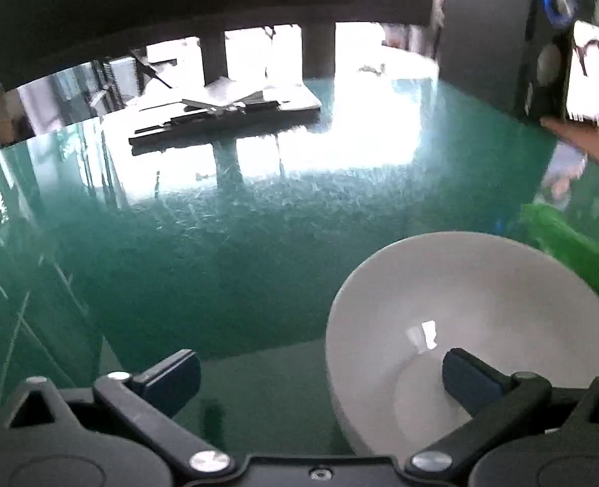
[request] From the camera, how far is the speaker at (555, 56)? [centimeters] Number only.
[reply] 38.5
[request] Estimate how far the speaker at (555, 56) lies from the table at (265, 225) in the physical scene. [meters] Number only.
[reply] 0.465
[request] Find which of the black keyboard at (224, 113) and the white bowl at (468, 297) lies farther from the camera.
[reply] black keyboard
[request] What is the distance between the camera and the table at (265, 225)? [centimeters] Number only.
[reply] 25.2
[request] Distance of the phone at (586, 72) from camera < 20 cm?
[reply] no
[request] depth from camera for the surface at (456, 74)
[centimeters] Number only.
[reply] 52.7
